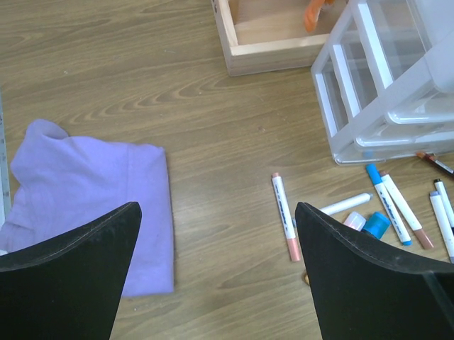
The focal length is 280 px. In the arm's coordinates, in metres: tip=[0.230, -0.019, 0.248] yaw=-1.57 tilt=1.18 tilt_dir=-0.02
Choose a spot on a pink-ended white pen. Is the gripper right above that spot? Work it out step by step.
Pink-ended white pen: at (292, 242)
Spot straight below the gripper: (214, 239)
Gap right in the image: about 0.105 m
Gap up in the image: about -0.005 m
Image right, in the arm's axes = (cos(yaw), sin(yaw)) = (cos(-1.57), sin(-1.57)) = (0.001, -1.000)
Image up, in the arm's axes = (-sin(yaw), cos(yaw)) = (1.000, 0.001)
Move = gap right * image right + gap up * image up = 0.105 * (0.001, -1.000) + (-0.005) * (1.000, 0.001) = (-0.005, -0.105) m
Goal = tip + move = (0.230, -0.019) + (-0.005, -0.105) = (0.225, -0.124) m
Distance to move = sqrt((-0.005)^2 + (-0.105)^2) = 0.105 m
Lined up (within 0.02 m)? 0.105 >= 0.02, so no
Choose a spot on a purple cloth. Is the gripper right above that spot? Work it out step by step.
Purple cloth: at (74, 178)
Spot straight below the gripper: (214, 239)
Gap right in the image: about -0.176 m
Gap up in the image: about 0.070 m
Image right, in the arm's axes = (cos(yaw), sin(yaw)) = (cos(-1.57), sin(-1.57)) = (0.001, -1.000)
Image up, in the arm's axes = (-sin(yaw), cos(yaw)) = (1.000, 0.001)
Move = gap right * image right + gap up * image up = -0.176 * (0.001, -1.000) + 0.070 * (1.000, 0.001) = (0.070, 0.176) m
Goal = tip + move = (0.230, -0.019) + (0.070, 0.176) = (0.300, 0.157) m
Distance to move = sqrt(0.070^2 + 0.176^2) = 0.189 m
Lined up (within 0.02 m)? 0.189 >= 0.02, so no
